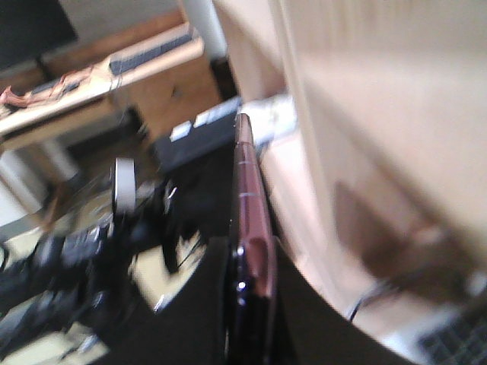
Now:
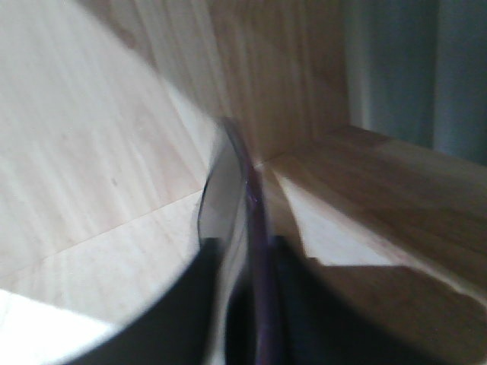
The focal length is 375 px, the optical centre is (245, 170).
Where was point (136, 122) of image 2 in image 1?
out of view
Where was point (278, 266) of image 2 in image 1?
on the gripper
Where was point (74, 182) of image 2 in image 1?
out of view
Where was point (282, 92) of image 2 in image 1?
out of view
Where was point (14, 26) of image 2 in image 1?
out of view
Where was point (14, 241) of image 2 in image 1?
[320, 27]
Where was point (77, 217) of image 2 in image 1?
[356, 14]
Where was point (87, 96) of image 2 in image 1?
out of view
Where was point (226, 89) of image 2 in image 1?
out of view
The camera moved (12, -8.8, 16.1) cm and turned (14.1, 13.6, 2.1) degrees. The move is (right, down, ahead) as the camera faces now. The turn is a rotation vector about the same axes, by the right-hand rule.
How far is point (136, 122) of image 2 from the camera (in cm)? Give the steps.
In image 1: out of view, so can't triangulate
Depth ≈ 24.1 cm
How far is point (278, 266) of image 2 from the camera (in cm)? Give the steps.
In image 1: it moves with the camera, so can't triangulate
Depth ≈ 9.4 cm
